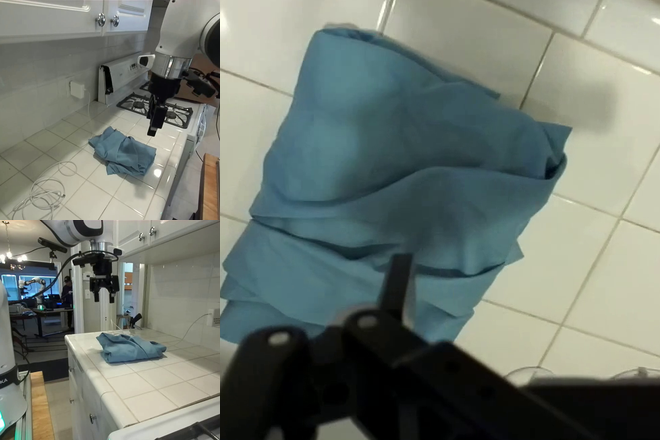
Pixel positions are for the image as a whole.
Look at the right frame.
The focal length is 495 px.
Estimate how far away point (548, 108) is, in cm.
37.1
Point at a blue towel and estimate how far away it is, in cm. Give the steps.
Position in the image: (401, 160)
Edges: (262, 171), (504, 266)
Span in the image = sqrt((504 - 262)^2 + (266 - 171)^2) = 260 px
Real span: about 18.2 cm
Distance from the camera = focal length * real span / span in the image = 495 * 18.2 / 260 = 34.6 cm
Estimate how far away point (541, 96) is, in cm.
36.8
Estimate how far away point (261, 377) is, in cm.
9.4
